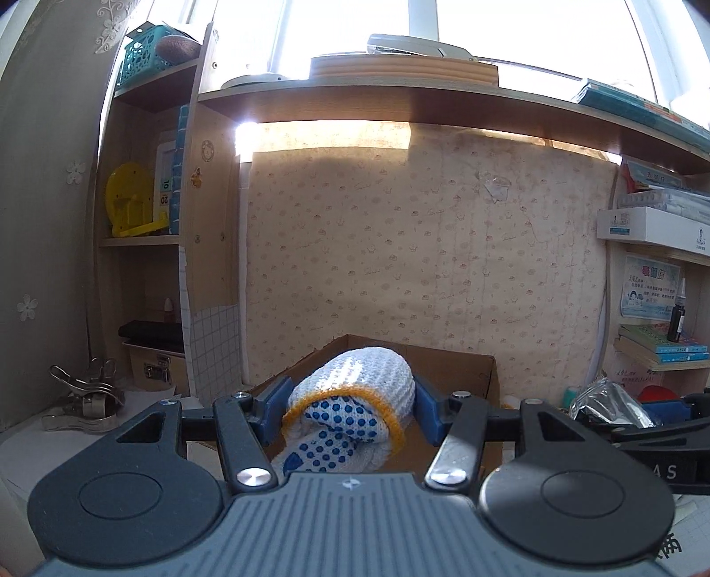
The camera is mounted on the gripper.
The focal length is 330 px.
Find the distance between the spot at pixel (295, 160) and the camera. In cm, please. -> It's 45.9cm away.
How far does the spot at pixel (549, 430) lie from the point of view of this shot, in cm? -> 7.9cm or so.
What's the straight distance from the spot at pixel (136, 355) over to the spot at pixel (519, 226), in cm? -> I get 63.0cm.
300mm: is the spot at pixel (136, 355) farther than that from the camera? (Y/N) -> Y
